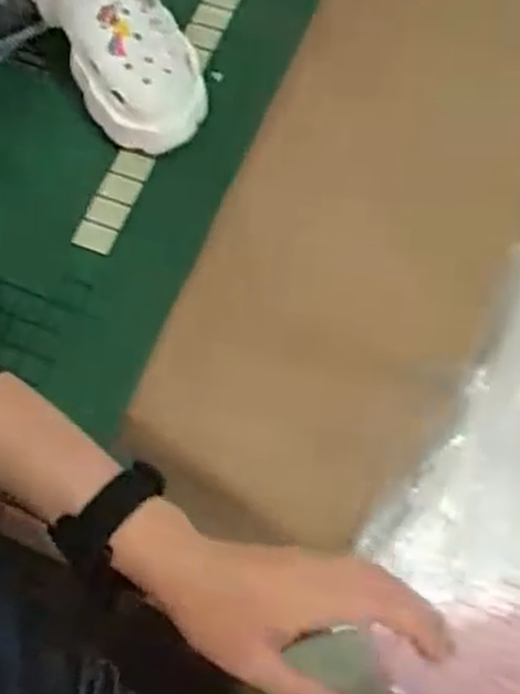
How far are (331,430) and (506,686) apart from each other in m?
0.244

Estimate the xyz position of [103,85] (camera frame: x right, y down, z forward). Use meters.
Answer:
(-0.152, -0.249, 0.825)

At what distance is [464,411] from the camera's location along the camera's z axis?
73.6cm

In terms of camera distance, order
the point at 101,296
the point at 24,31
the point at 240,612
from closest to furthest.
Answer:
the point at 240,612
the point at 101,296
the point at 24,31

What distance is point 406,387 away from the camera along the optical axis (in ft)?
2.467

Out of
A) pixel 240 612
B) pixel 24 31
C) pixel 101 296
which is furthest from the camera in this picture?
pixel 24 31

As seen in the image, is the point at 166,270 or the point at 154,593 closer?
the point at 154,593

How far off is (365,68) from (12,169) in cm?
39.7

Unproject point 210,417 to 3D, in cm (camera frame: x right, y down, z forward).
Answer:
(-4.5, 6.4, 76.3)

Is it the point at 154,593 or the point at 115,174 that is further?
the point at 115,174

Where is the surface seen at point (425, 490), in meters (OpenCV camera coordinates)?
(0.135, 0.120, 0.718)

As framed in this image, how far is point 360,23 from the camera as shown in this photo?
1037 mm

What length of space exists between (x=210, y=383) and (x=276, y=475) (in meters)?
0.101

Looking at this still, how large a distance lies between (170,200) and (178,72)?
0.388ft

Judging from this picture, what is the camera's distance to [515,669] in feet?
2.070

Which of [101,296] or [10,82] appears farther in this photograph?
[10,82]

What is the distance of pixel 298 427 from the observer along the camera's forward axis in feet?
2.476

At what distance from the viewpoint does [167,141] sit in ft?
2.727

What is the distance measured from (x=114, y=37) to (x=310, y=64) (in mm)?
283

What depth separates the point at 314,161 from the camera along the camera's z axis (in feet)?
3.159

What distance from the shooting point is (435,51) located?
0.955m

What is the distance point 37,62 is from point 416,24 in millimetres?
419

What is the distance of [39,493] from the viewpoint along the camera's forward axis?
439 mm
